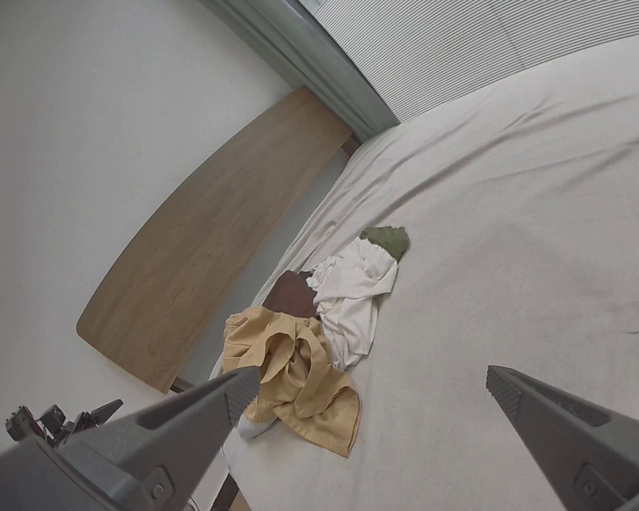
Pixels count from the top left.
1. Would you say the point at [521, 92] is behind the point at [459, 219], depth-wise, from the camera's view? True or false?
True
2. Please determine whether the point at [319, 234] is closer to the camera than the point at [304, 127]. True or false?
True
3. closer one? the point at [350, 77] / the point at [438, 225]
point at [438, 225]
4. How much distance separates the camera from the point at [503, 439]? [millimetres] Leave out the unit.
165
